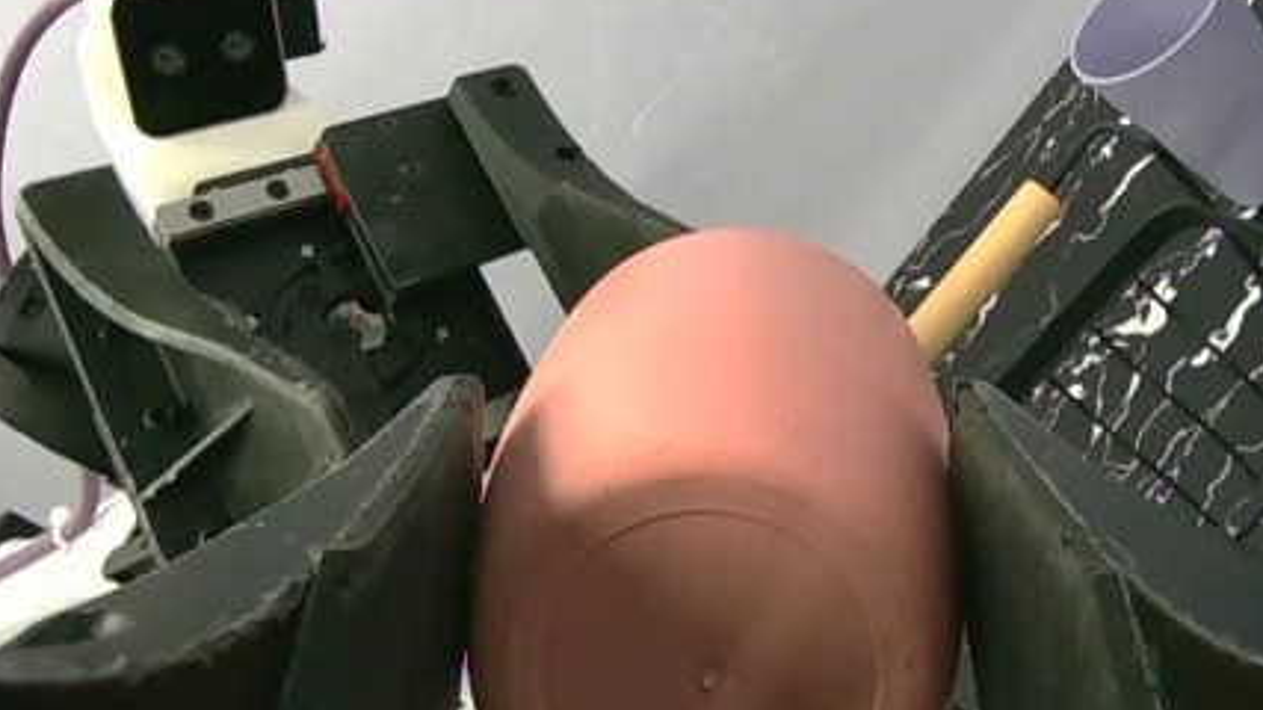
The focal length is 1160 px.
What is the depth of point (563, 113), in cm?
79.6
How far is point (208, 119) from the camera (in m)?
0.311
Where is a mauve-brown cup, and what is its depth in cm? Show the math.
Location: (717, 604)
Endpoints: (480, 559), (953, 559)
Size in pixels = 953 - 480 = 473 px
Real size: about 5.0 cm
Distance = focal length * real size / size in pixels = 1160 * 5.0 / 473 = 12.3 cm
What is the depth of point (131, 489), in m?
0.249
